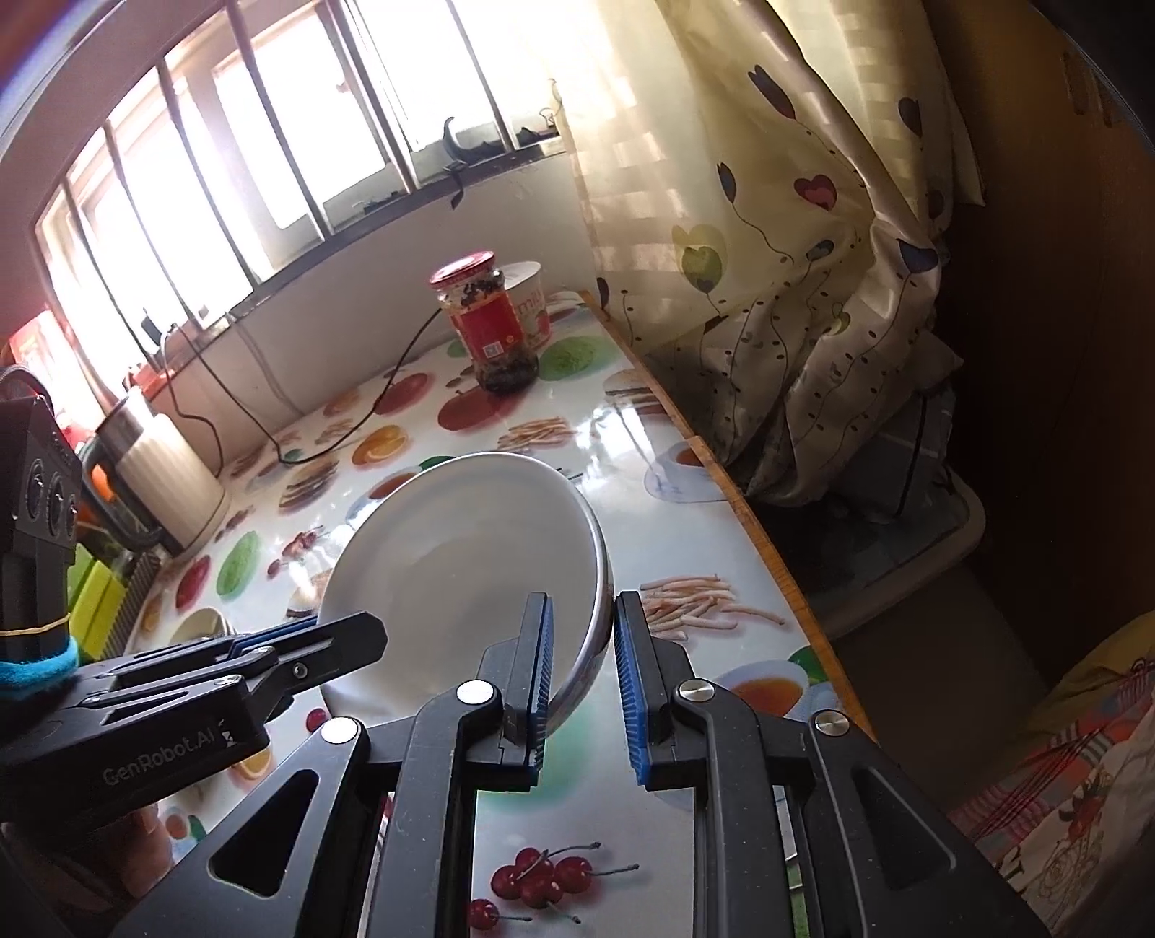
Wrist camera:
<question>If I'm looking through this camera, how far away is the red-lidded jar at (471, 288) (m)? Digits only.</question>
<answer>0.354</answer>
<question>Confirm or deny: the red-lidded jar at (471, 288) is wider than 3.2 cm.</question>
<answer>yes</answer>
